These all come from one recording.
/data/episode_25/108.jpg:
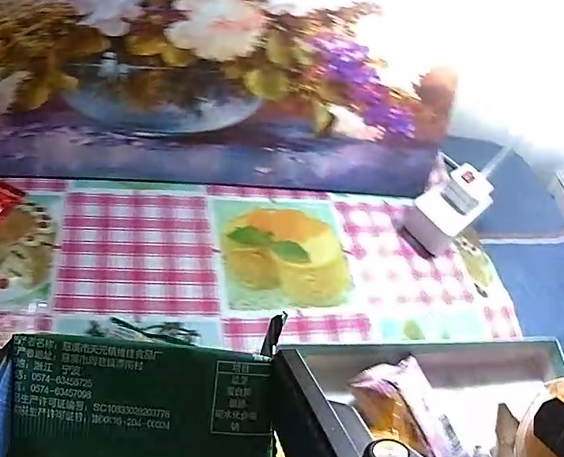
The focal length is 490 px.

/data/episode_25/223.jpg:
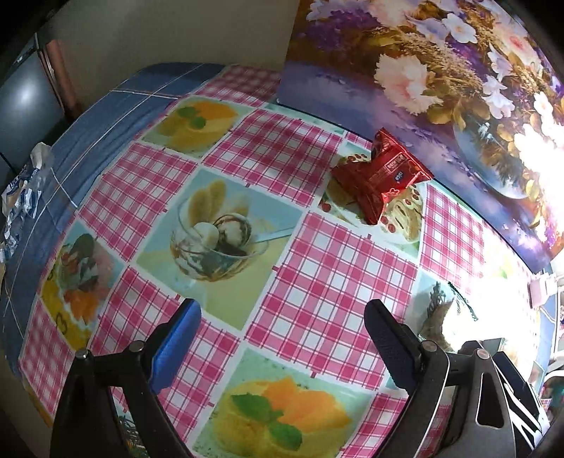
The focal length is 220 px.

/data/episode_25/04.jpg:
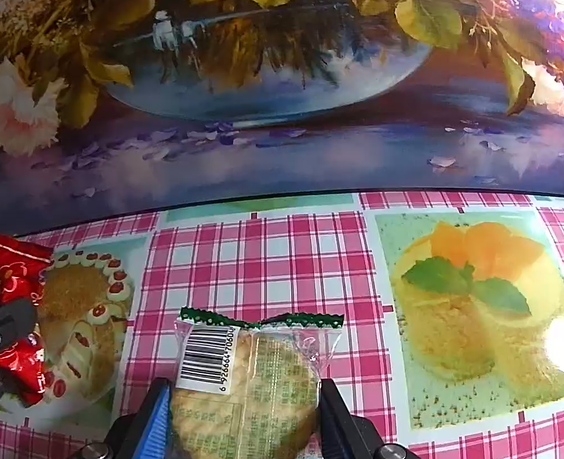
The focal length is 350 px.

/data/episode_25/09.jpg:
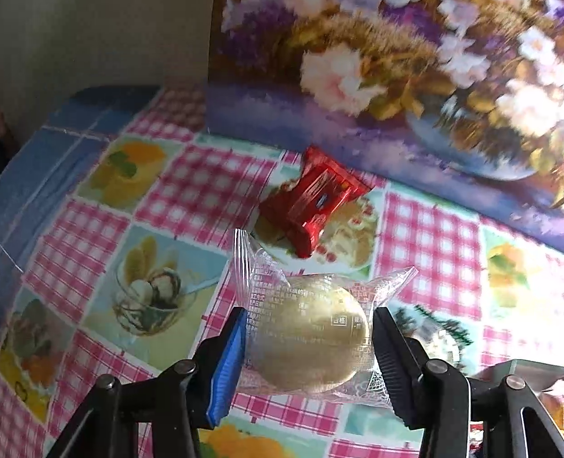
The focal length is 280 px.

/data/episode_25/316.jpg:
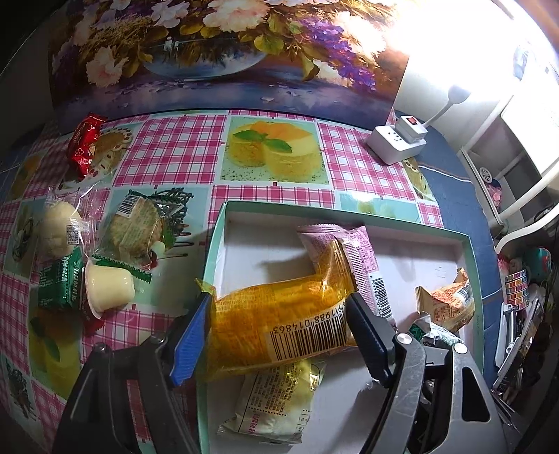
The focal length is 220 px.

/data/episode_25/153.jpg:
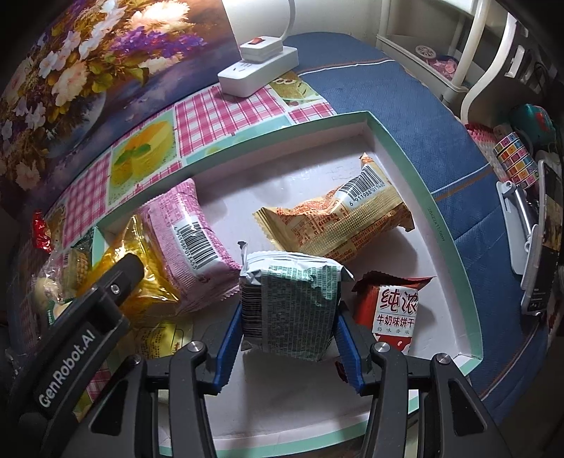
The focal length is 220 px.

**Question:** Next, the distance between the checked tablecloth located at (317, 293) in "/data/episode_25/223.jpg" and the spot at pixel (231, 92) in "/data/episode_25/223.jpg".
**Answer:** 12 in.

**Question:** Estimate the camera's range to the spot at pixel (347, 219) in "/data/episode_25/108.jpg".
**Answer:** 18 in.

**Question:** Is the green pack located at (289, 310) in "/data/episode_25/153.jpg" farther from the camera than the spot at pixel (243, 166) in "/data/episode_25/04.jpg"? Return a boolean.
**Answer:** False

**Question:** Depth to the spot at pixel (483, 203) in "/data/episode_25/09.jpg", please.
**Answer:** 11 in.

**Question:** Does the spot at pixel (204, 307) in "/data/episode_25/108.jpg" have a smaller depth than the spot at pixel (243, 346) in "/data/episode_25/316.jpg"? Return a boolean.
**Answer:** False

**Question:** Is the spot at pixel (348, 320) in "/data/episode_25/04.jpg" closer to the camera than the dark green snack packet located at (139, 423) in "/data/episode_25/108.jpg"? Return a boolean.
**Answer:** False

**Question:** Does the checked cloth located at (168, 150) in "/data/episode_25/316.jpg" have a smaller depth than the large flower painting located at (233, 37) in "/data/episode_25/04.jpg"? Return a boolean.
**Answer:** False

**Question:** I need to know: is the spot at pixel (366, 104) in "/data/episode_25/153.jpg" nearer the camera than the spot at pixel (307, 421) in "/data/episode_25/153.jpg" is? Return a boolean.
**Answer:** False

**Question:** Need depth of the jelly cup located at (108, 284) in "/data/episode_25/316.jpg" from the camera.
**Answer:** 5 in.

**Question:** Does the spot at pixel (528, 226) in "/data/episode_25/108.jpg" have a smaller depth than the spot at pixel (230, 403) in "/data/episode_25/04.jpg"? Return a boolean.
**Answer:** False

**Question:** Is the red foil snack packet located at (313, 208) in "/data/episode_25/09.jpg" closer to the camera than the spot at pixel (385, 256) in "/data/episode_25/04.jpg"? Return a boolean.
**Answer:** False

